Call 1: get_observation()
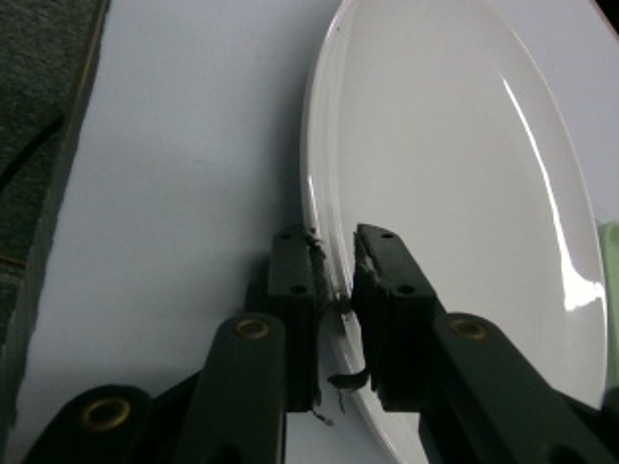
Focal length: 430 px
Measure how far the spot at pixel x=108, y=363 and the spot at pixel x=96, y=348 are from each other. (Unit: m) Around 0.005m
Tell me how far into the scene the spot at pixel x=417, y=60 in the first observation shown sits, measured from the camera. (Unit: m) Around 0.186m
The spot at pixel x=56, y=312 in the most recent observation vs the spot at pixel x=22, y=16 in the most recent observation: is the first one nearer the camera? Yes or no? Yes
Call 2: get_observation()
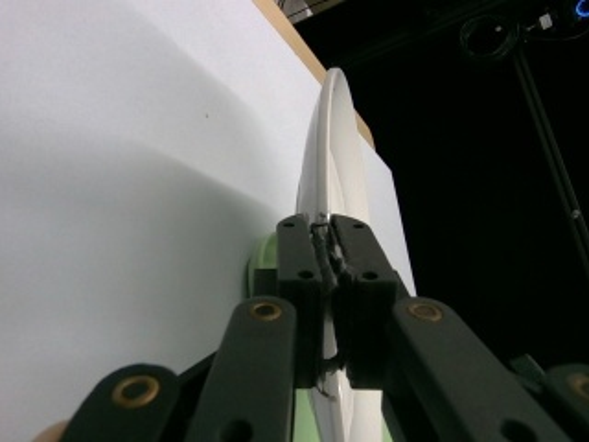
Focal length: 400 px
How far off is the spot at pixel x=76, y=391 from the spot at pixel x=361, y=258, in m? Around 0.118m
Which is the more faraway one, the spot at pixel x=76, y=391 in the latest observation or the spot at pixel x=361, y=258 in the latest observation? The spot at pixel x=76, y=391 in the latest observation
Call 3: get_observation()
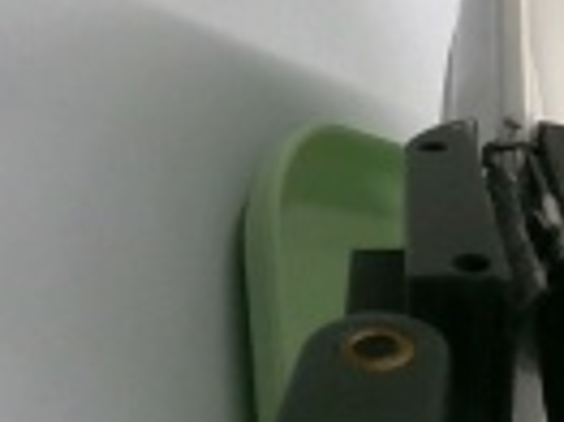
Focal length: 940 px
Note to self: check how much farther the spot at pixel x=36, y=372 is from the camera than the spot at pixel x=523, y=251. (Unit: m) Around 0.085m
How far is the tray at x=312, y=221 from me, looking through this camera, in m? Around 0.252m
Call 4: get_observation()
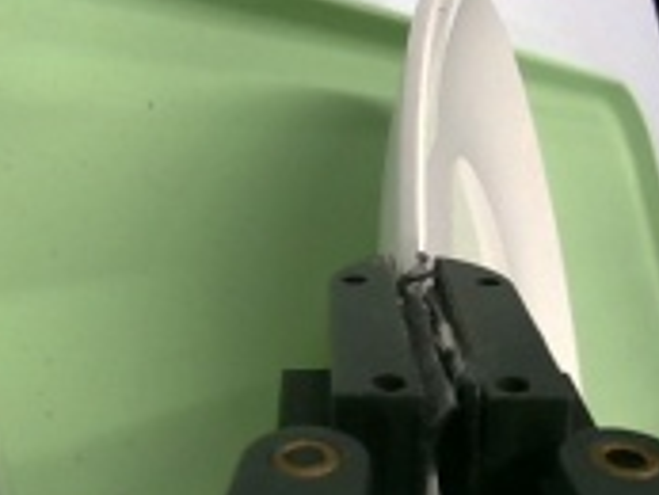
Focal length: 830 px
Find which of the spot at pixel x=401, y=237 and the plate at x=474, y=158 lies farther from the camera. The plate at x=474, y=158
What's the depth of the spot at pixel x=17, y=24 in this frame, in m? Around 0.146m
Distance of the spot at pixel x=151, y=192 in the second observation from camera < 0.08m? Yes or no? No
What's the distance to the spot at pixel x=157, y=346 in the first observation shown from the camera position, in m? Around 0.101m
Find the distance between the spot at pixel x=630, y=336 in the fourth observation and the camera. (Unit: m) Around 0.380m
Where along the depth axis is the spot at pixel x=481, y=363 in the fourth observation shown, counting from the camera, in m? Around 0.086m
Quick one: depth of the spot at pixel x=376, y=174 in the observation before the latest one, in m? Around 0.278m
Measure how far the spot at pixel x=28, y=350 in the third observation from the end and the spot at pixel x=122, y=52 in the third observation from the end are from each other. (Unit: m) Around 0.144m
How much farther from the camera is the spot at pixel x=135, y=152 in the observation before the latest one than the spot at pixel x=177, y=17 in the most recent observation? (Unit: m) 0.029m
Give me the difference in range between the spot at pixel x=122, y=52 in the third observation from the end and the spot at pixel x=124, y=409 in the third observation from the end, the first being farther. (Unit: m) Around 0.146m
